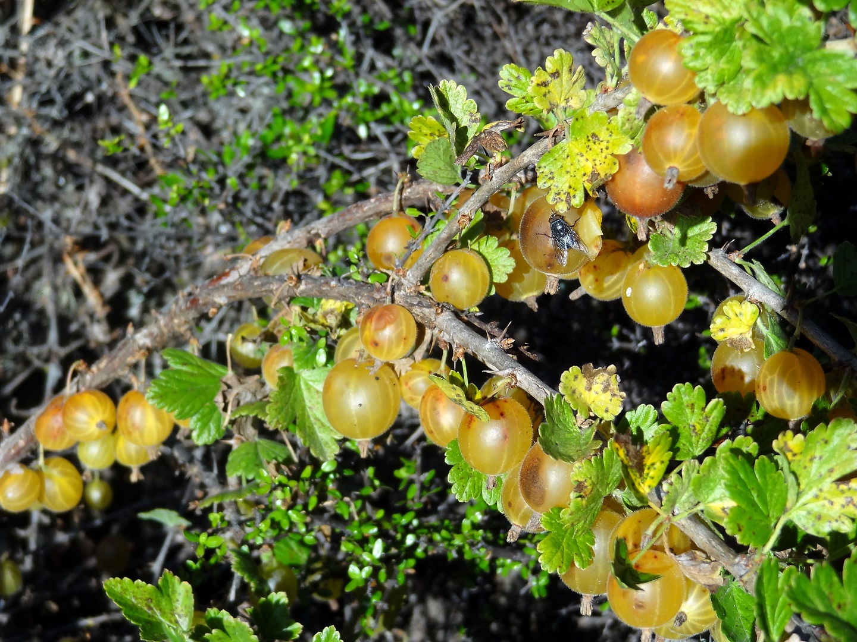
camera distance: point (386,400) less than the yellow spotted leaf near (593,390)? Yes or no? no
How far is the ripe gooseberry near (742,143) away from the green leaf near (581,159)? approx. 3.2 centimetres
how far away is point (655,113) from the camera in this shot approx. 18.1 centimetres
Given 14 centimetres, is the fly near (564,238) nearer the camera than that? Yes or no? no
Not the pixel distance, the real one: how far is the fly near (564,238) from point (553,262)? approx. 0.7 centimetres
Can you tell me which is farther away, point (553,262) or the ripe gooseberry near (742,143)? point (553,262)
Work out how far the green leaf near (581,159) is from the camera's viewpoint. approx. 18.7 centimetres
